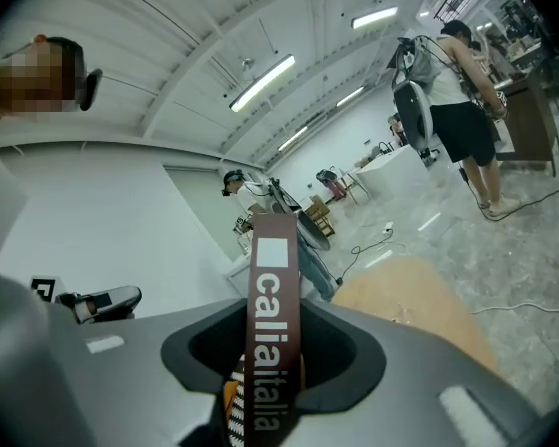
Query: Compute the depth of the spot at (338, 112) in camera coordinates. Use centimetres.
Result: It's about 399.0 cm away.
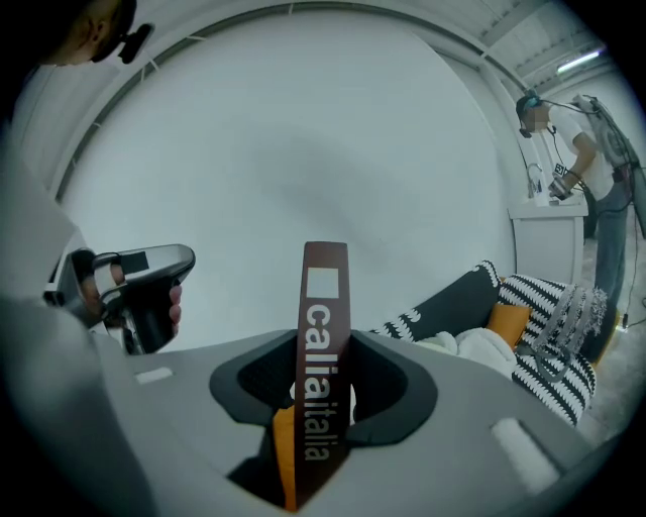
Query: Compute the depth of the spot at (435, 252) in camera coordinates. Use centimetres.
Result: It's about 54.9 cm away.
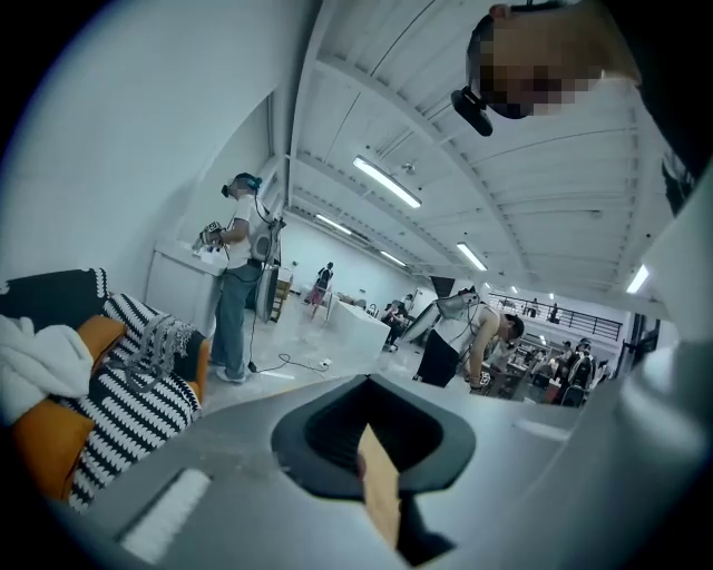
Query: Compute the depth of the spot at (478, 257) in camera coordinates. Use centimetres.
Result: It's about 316.0 cm away.
